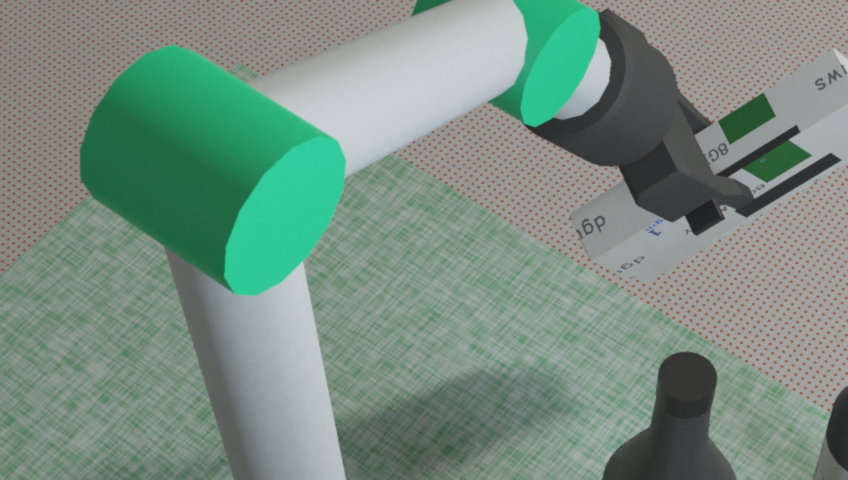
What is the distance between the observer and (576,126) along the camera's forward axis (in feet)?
3.26

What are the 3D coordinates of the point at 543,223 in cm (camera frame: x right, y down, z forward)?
(14.8, -2.0, 237.9)

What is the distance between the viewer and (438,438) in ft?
4.29

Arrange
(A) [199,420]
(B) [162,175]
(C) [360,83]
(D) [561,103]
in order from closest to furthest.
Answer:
1. (B) [162,175]
2. (C) [360,83]
3. (D) [561,103]
4. (A) [199,420]

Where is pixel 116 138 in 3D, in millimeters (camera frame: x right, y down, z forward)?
(-107, -35, 670)

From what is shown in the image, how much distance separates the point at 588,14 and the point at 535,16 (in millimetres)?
31

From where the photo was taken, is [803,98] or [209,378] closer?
[209,378]

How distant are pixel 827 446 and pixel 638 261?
165 millimetres

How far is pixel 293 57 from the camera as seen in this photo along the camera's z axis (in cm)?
255.5

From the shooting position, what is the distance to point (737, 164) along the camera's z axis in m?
1.15

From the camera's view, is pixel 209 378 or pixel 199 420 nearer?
pixel 209 378

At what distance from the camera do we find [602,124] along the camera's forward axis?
3.245ft

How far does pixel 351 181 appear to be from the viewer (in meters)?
1.44

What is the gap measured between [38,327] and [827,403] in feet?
3.70

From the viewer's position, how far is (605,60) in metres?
0.99

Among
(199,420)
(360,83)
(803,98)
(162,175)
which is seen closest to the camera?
(162,175)

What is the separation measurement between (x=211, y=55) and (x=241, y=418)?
71.24 inches

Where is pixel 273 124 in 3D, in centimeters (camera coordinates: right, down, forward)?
(-5.2, -4.0, 66.3)

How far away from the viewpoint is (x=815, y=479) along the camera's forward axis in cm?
120.6

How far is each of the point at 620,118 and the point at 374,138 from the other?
26.6 cm

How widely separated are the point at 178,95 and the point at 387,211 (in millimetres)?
760

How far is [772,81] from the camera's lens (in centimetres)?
251.0
